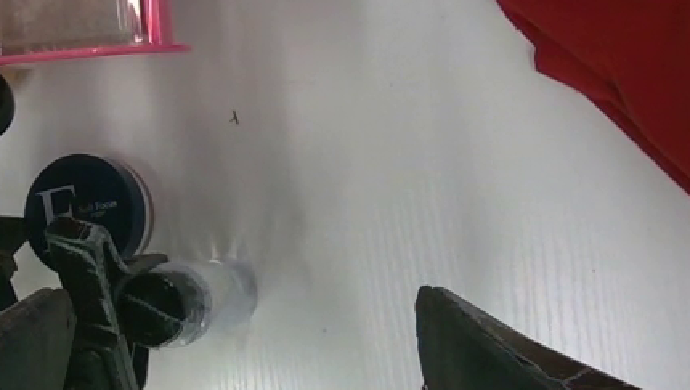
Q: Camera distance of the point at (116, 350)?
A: 25.7 cm
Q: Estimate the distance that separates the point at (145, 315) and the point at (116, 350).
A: 1.8 cm
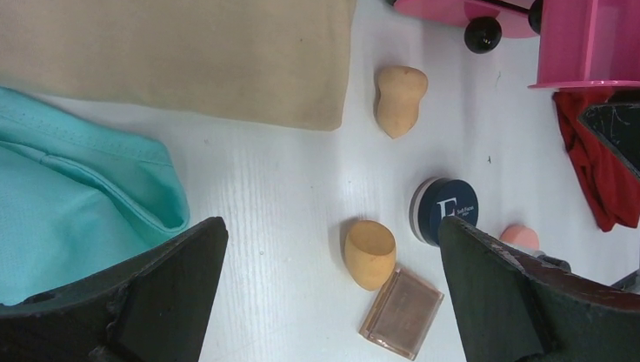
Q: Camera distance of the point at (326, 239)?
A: 29.5 cm
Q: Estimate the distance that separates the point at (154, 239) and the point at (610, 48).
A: 25.9 cm
